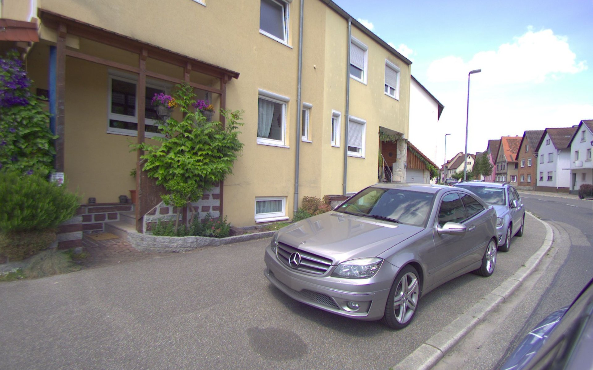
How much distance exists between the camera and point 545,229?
984 cm

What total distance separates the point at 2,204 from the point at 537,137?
6899 cm

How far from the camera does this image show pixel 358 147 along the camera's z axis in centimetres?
1198

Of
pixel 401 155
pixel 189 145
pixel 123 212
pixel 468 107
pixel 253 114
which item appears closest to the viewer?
pixel 189 145

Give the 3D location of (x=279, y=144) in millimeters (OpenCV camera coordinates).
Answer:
(-347, -966, 8383)

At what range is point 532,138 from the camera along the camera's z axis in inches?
2126

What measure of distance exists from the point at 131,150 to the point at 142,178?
0.57m

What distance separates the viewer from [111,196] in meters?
6.67

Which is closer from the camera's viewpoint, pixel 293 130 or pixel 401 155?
pixel 293 130

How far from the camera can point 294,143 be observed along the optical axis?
29.0ft

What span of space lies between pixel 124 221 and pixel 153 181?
142 centimetres

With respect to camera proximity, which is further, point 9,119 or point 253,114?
point 253,114

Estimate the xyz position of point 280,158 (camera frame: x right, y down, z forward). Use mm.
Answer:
(-319, -629, 8482)

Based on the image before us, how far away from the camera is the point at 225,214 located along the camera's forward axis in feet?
23.5

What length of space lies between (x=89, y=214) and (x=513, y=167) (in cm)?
8021

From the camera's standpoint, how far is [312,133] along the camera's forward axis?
946 cm

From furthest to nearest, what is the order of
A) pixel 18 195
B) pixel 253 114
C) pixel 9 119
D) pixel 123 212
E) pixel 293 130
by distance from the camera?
pixel 293 130 → pixel 253 114 → pixel 123 212 → pixel 9 119 → pixel 18 195

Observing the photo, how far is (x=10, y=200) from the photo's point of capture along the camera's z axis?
3.74 meters

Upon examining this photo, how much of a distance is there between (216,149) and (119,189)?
7.98 ft

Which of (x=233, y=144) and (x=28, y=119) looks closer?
(x=28, y=119)

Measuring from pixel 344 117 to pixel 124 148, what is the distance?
6893 mm

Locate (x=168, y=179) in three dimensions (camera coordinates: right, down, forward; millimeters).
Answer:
(-2370, -39, 5870)

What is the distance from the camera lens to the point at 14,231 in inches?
153
